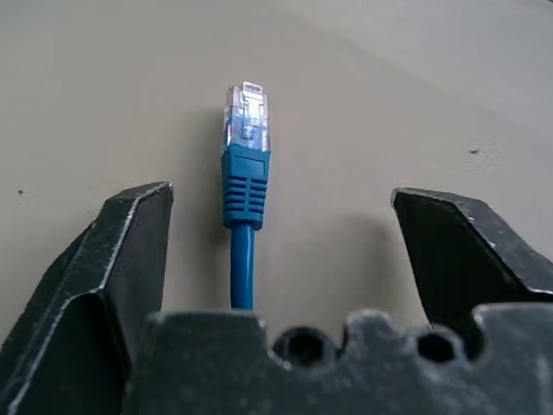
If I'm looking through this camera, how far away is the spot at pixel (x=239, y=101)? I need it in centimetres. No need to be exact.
11 cm

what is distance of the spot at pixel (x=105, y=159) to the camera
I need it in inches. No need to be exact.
5 in

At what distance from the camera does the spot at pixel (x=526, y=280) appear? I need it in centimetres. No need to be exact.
6 cm

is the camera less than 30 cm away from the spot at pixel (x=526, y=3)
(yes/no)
yes

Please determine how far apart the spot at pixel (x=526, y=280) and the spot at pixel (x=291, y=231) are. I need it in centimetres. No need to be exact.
6 cm

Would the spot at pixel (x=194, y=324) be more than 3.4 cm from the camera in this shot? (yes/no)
yes

